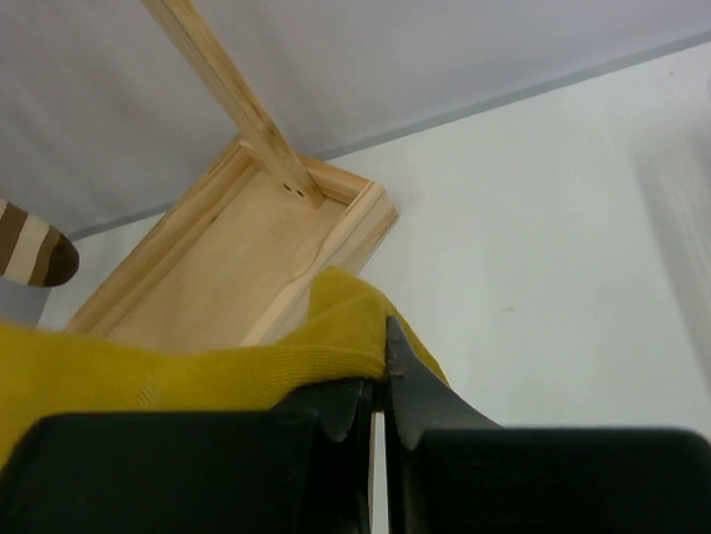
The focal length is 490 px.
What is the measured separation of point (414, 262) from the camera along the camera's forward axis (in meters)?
0.459

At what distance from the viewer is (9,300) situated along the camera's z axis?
2.243 feet

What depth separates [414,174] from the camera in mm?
520

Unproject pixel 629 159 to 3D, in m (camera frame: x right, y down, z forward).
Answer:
(0.246, -0.097, 0.425)

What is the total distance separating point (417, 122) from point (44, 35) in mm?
399

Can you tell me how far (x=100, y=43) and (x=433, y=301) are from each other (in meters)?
0.425

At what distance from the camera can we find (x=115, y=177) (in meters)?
0.654

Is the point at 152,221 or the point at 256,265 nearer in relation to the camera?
the point at 256,265

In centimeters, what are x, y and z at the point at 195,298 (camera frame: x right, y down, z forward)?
(-17.6, 3.5, 54.2)

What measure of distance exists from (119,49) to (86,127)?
12.6 cm

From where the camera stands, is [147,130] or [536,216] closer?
[536,216]

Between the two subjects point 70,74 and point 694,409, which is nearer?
point 694,409

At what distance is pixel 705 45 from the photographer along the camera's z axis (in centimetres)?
45.9

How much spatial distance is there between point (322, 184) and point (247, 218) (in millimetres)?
119

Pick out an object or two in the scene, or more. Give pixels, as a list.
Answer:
- mustard yellow sock (156, 366)

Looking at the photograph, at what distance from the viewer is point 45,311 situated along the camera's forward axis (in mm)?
654

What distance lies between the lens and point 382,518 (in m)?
0.107

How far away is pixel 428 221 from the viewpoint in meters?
0.479
